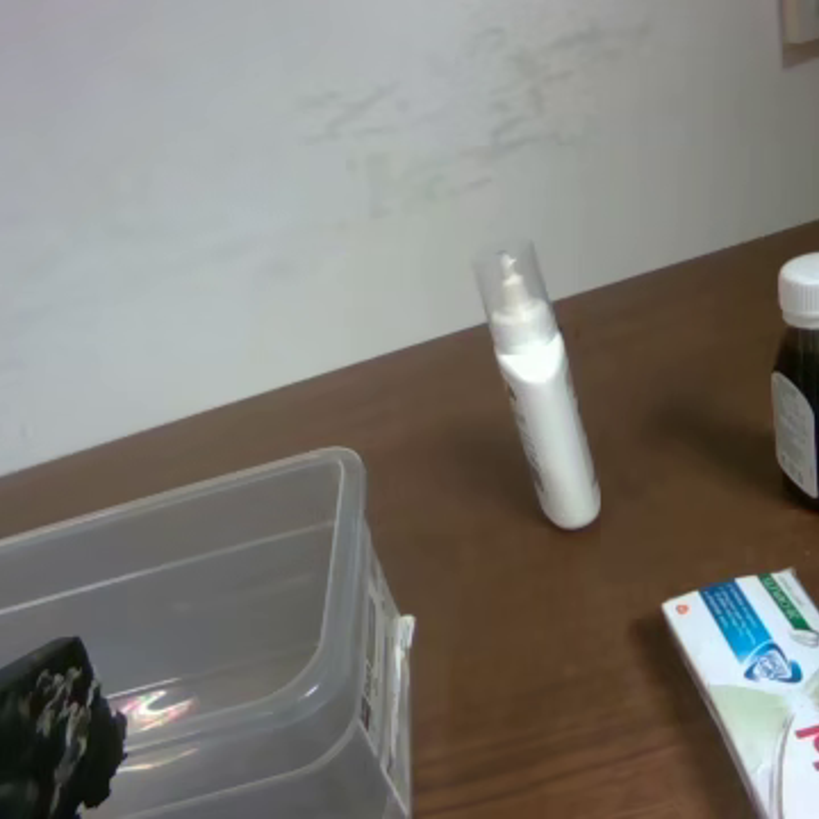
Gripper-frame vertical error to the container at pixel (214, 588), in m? down by 0.145
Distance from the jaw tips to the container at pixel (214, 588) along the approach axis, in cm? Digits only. 20.0
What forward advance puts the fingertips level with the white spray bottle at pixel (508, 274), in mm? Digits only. 260
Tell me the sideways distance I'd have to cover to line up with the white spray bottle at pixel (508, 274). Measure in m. right by 0.026
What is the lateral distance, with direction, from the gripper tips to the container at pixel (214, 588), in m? left by 0.108
